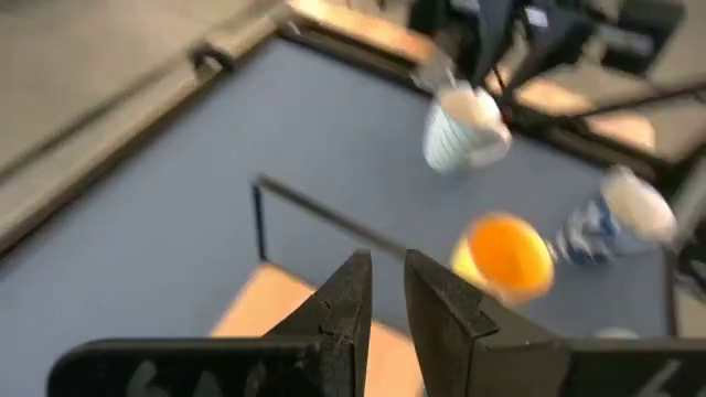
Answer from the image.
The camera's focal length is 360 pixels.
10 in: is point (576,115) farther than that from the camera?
yes

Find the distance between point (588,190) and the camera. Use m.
around 0.561 m

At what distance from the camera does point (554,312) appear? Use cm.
around 43.3 cm

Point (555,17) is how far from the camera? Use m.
around 0.266 m

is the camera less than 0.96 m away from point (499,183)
yes

